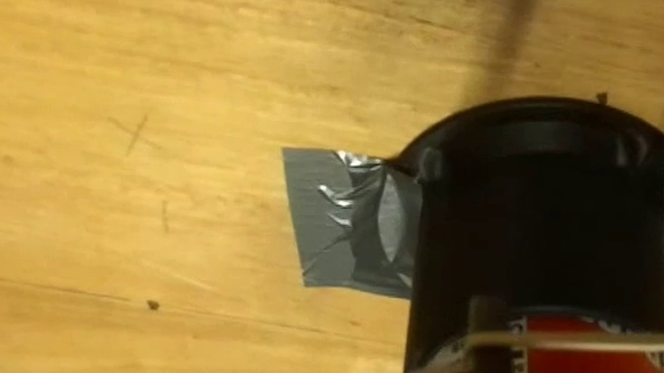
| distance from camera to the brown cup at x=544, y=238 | 0.22 m. |
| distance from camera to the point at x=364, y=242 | 0.30 m. |
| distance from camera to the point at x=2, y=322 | 0.37 m. |
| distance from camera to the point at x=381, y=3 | 0.23 m. |
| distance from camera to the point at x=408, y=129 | 0.26 m. |
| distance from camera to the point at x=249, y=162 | 0.28 m. |
